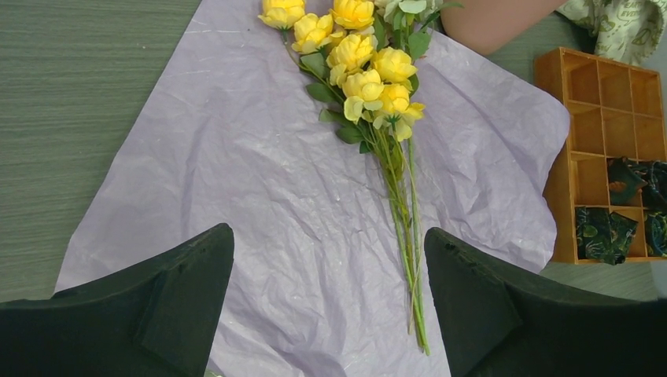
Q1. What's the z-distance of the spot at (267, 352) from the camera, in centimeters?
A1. Estimated at 36.3 centimeters.

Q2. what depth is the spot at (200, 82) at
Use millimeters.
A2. Maybe 384 millimeters.

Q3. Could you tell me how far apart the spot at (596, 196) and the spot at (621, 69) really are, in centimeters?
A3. Close to 23.9 centimeters.

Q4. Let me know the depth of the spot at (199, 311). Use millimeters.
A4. Somewhere near 110 millimeters.

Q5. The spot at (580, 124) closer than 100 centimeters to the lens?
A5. yes

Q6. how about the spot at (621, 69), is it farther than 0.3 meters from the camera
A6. yes

